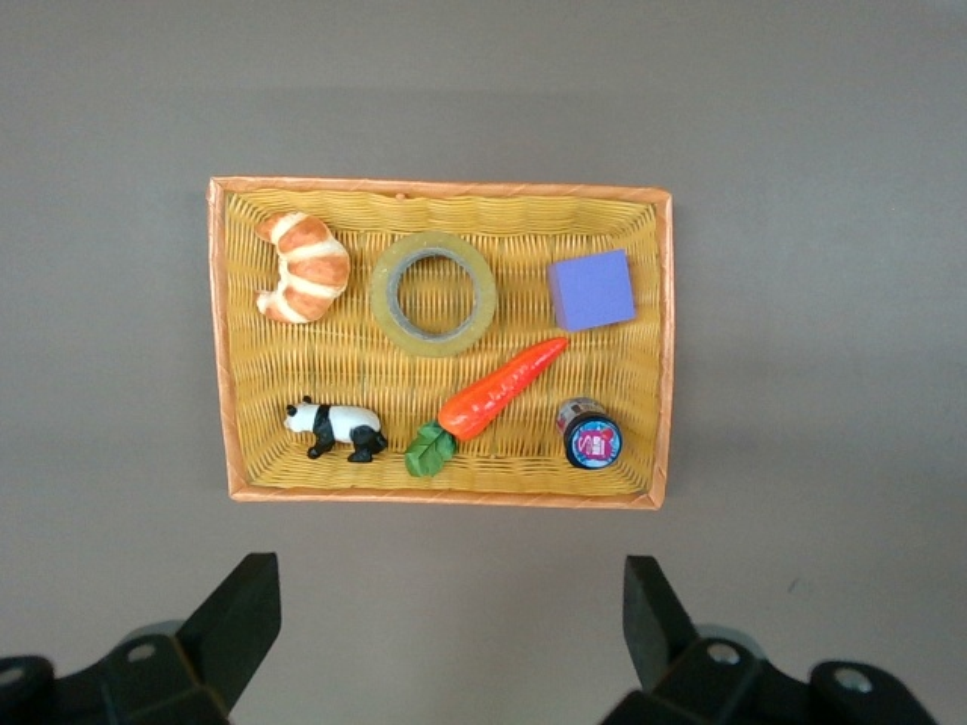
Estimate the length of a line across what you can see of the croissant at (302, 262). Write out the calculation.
Real size ≈ 9.6 cm
Opposite edges: (302, 213), (304, 322)
Size in the image = sqrt((304 - 302)^2 + (322 - 213)^2) = 109 px
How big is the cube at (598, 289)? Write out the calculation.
Real size ≈ 6.7 cm
Opposite edges: (553, 299), (630, 283)
Size in the image = sqrt((630 - 553)^2 + (299 - 283)^2) = 79 px
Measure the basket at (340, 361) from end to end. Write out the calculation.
Real size ≈ 39.9 cm
Opposite edges: (215, 338), (673, 346)
Size in the image = sqrt((673 - 215)^2 + (346 - 338)^2) = 458 px
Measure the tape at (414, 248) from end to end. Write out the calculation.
Real size ≈ 11.0 cm
Opposite edges: (433, 231), (433, 357)
Size in the image = 357 - 231 = 126 px
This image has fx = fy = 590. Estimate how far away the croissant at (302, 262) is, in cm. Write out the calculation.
Distance from the camera = focal length * real size / size in the image = 590 * 9.6 / 109 = 52.0 cm
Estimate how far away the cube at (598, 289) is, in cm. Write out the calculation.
Distance from the camera = focal length * real size / size in the image = 590 * 6.7 / 79 = 50.0 cm
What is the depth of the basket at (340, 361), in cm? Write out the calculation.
Distance from the camera = focal length * real size / size in the image = 590 * 39.9 / 458 = 51.4 cm
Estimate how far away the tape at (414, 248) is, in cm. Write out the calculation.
Distance from the camera = focal length * real size / size in the image = 590 * 11.0 / 126 = 51.5 cm
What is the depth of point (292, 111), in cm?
54.6
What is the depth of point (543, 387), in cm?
57.5
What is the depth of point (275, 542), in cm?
59.9
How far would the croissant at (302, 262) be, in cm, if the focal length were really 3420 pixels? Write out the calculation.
Distance from the camera = focal length * real size / size in the image = 3420 * 9.6 / 109 = 301.2 cm
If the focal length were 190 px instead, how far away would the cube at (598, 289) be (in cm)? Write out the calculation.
Distance from the camera = focal length * real size / size in the image = 190 * 6.7 / 79 = 16.1 cm
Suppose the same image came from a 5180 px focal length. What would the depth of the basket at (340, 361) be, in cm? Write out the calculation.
Distance from the camera = focal length * real size / size in the image = 5180 * 39.9 / 458 = 451.3 cm
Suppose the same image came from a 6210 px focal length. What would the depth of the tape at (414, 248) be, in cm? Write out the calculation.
Distance from the camera = focal length * real size / size in the image = 6210 * 11.0 / 126 = 542.1 cm
